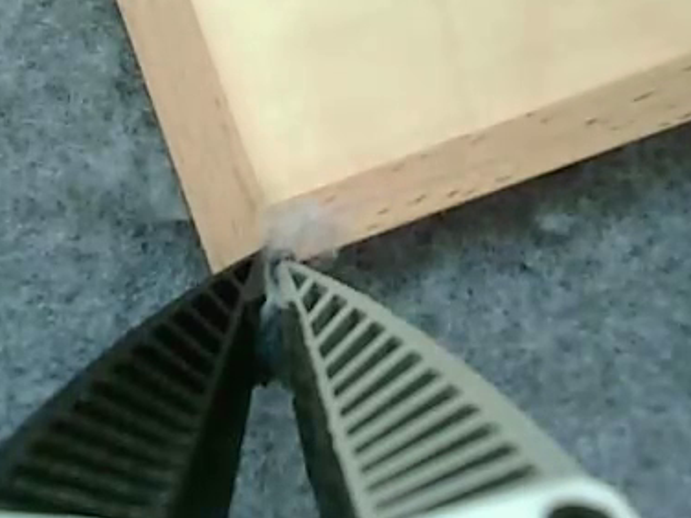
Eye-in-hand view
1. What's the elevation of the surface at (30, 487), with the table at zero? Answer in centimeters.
5 cm
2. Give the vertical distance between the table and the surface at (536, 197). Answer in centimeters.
0 cm
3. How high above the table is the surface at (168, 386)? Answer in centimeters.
4 cm
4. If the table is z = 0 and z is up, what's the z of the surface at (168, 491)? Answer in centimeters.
5 cm
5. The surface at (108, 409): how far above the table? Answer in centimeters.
4 cm
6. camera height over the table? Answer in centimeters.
13 cm
